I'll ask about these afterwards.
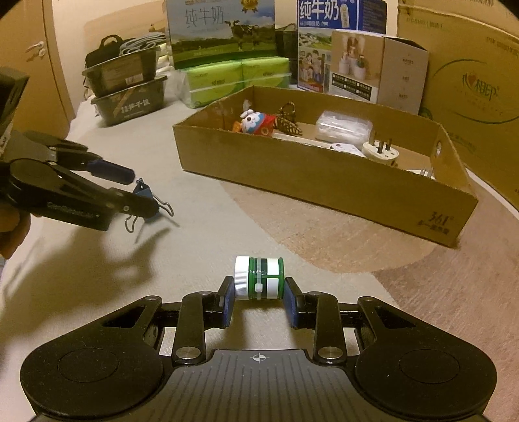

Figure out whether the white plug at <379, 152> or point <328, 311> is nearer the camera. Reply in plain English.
That would be point <328, 311>.
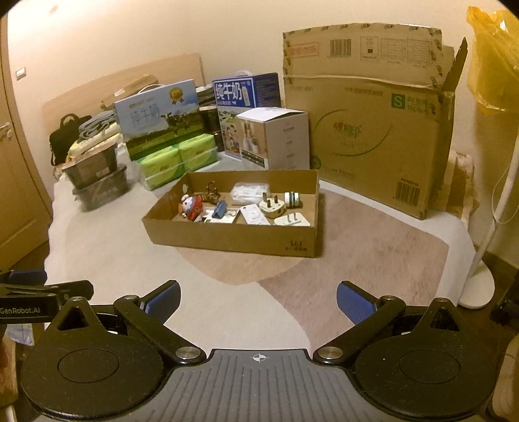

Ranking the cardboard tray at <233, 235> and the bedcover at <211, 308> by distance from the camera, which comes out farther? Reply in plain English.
My answer is the cardboard tray.
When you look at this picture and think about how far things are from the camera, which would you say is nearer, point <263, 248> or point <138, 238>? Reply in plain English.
That would be point <263, 248>.
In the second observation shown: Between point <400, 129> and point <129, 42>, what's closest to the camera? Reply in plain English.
Looks like point <400, 129>.
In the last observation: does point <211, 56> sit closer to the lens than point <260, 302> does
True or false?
False.
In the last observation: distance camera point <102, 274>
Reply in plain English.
Maybe 42 cm.
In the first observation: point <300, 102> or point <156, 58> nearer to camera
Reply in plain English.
Point <300, 102>, by the look of it.
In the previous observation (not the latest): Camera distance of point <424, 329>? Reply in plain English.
Roughly 6 cm from the viewpoint.
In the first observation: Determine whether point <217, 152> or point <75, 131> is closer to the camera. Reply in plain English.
Pretty sure it's point <217, 152>.
